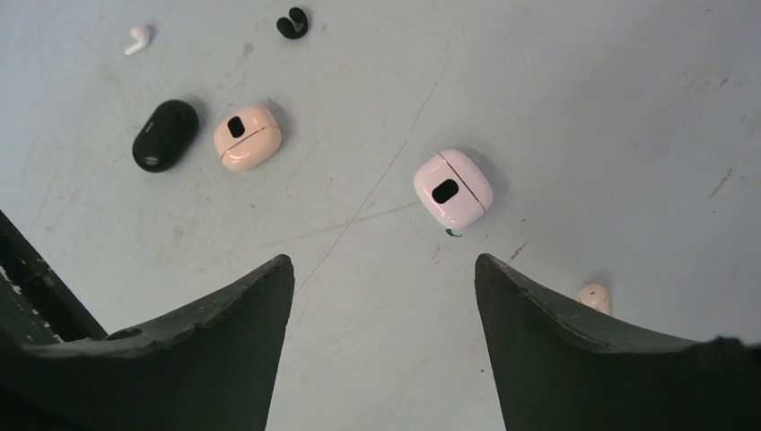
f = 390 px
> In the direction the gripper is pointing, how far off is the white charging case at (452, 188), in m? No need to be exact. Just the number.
0.10
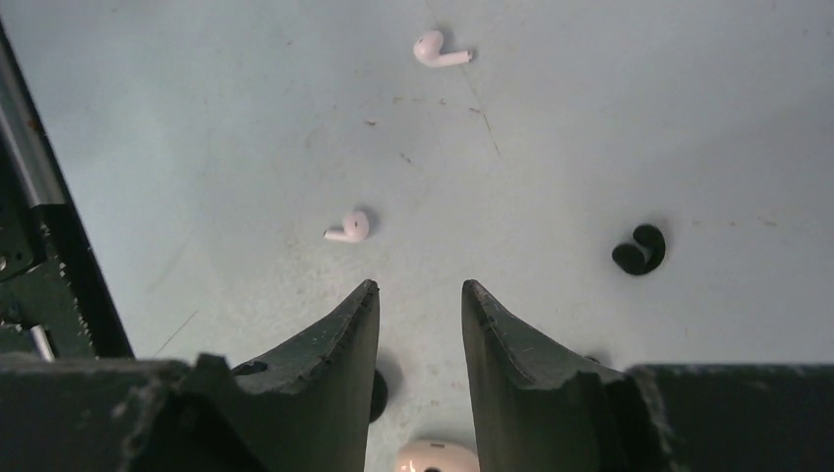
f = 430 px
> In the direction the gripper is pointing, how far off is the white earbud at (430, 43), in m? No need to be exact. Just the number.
0.15
